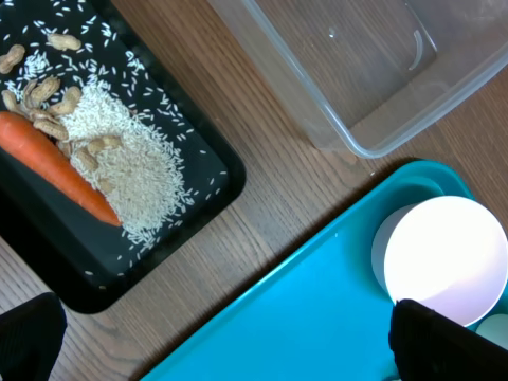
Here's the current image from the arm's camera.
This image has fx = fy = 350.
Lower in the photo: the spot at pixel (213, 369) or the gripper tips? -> The spot at pixel (213, 369) is lower in the photo.
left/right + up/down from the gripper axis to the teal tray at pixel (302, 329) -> The gripper should go 7.2 cm to the right and 19.8 cm down.
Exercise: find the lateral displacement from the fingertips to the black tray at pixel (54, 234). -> It's 15.7 cm to the left.
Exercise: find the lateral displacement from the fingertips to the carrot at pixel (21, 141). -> It's 16.9 cm to the left.
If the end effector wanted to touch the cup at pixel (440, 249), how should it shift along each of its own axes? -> Using the gripper's own axes, the move from the fingertips to the cup at pixel (440, 249) is 20.7 cm to the right, 12.5 cm down and 20.3 cm forward.
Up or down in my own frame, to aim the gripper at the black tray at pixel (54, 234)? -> Move down.
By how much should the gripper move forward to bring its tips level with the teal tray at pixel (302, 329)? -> 17.2 cm more.
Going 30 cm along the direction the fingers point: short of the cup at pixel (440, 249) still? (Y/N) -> N
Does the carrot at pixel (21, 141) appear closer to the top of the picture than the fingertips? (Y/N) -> Y.
